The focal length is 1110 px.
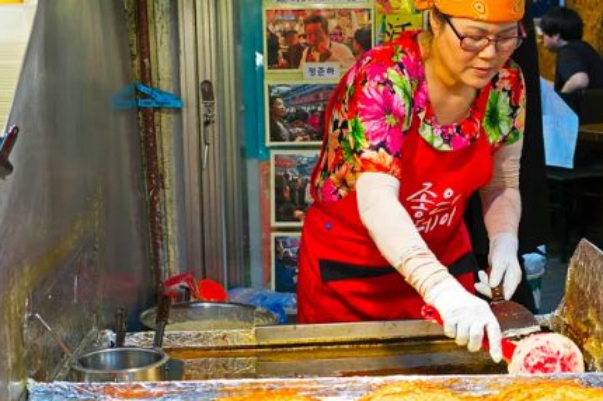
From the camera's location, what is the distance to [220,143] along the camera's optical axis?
196 inches

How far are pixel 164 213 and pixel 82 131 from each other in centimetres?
148

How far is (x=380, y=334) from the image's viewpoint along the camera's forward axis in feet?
10.1

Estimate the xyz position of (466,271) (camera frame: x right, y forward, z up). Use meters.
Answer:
(0.53, 3.58, -0.23)

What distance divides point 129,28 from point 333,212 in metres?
1.56

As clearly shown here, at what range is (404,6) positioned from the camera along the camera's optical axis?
4806 mm

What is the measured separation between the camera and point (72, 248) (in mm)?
3139

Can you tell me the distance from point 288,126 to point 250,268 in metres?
0.69

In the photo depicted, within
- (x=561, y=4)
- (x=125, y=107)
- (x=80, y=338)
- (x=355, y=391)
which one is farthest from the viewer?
(x=561, y=4)

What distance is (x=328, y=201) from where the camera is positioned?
3465 mm

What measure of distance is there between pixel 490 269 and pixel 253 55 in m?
1.98

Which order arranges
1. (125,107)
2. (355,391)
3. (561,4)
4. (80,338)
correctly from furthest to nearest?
1. (561,4)
2. (125,107)
3. (80,338)
4. (355,391)

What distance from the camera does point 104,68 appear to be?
398cm

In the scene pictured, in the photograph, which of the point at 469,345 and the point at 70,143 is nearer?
the point at 469,345

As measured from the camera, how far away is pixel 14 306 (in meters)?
2.45

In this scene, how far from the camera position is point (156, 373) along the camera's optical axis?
2.71 meters

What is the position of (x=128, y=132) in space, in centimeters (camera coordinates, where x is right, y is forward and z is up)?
(-68, 445, 27)

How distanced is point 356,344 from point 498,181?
797 mm

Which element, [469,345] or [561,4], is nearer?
[469,345]

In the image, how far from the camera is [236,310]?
3.91m

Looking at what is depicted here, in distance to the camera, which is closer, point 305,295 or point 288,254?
point 305,295

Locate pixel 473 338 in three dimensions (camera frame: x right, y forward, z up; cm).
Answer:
(41, 265, -33)

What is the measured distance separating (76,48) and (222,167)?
5.28 ft
